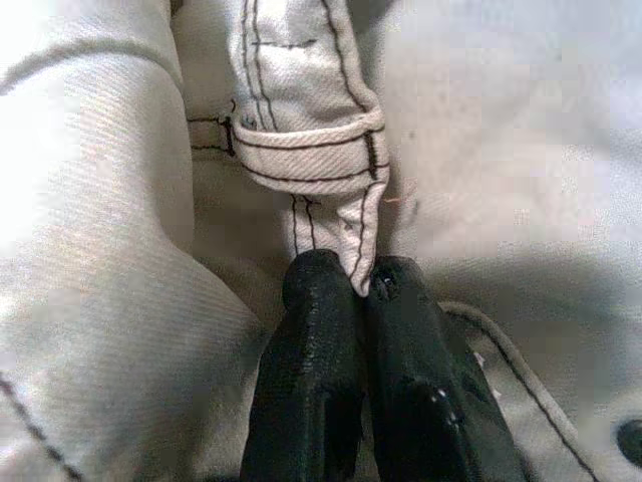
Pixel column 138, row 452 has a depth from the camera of 0.060 metres.
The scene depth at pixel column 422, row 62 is 0.088 metres.
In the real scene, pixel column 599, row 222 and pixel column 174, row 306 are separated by 0.086 metres, point to point.
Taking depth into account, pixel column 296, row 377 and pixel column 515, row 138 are 0.071 metres apart.
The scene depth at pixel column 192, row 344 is 0.066 metres.
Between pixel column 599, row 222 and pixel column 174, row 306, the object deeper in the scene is pixel column 599, row 222.
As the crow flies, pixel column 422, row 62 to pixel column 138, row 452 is 0.090 metres.
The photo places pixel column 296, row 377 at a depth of 0.060 metres.
